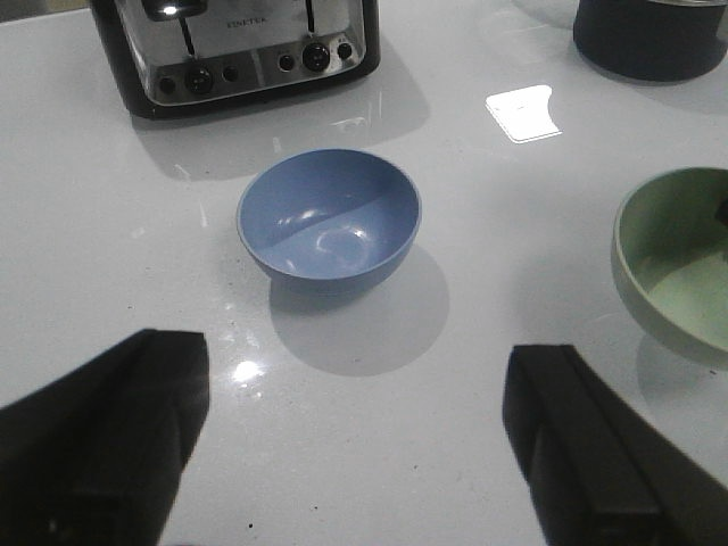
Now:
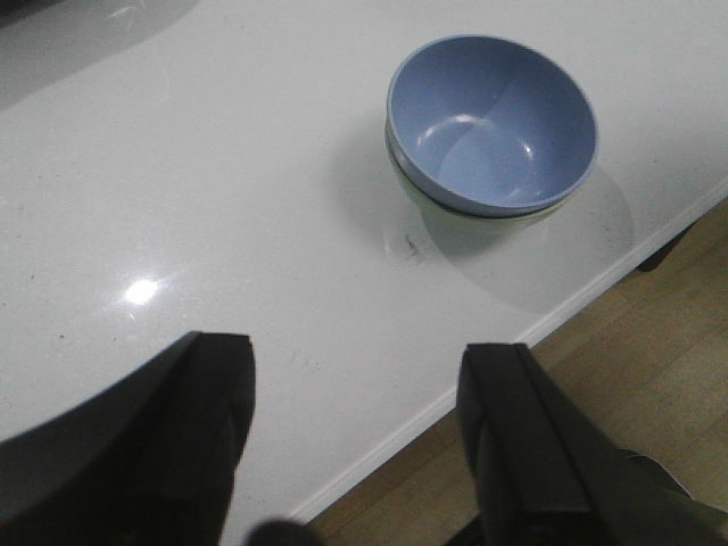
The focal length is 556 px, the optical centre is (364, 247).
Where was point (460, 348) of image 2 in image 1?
hidden
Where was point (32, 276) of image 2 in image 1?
[235, 323]
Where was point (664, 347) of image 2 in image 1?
out of view
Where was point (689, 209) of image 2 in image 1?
out of view
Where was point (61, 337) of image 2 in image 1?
[247, 386]
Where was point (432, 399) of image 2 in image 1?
out of view
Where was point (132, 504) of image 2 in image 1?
on the gripper
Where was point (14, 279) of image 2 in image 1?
[220, 321]
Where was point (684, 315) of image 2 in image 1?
out of view
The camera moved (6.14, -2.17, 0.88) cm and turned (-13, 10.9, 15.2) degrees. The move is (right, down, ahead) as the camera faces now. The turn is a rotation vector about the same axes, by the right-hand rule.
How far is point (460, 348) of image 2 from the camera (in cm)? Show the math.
Match in image 1: hidden, so can't triangulate
Depth by eye ≈ 35.4 cm
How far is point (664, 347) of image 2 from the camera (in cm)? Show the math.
Match in image 1: out of view, so can't triangulate
Depth by eye ≈ 112.9 cm
